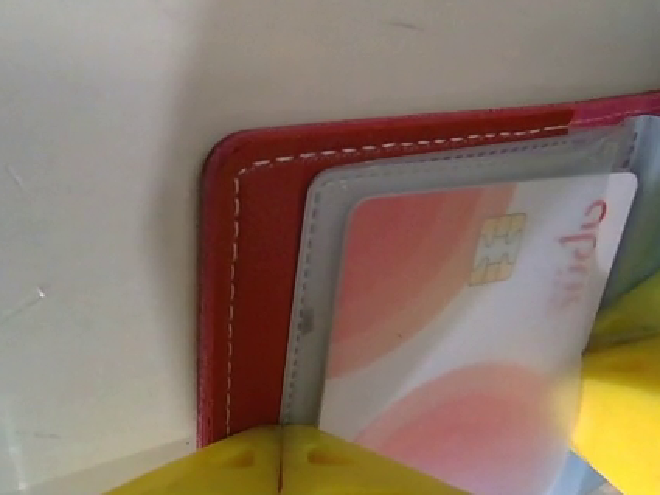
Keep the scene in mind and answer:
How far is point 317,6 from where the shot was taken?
65 millimetres

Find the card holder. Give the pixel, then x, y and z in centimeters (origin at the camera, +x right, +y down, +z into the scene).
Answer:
[241,295], at (-1.1, 0.6, 7.4)

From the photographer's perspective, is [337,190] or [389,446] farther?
[389,446]

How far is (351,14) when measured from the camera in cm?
6.9

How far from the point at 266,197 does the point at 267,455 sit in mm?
35

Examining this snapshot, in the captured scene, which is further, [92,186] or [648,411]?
[648,411]

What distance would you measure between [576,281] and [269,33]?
73mm

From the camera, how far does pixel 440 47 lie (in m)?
0.08

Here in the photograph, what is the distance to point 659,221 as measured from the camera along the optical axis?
12.0 cm

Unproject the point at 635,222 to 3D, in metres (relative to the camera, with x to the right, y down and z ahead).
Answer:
(0.055, -0.005, 0.116)

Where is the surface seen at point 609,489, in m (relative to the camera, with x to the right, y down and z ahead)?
(0.091, 0.079, 0.210)

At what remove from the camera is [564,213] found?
0.10 m

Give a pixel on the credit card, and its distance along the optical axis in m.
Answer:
(457, 309), 0.096 m

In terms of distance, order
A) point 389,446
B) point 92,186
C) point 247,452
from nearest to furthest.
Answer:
point 92,186 < point 247,452 < point 389,446

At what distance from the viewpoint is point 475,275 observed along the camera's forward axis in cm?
9.5

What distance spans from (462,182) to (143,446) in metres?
0.06

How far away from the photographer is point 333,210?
75 millimetres

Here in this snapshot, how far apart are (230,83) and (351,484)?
1.89 inches

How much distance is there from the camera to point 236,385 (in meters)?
0.08
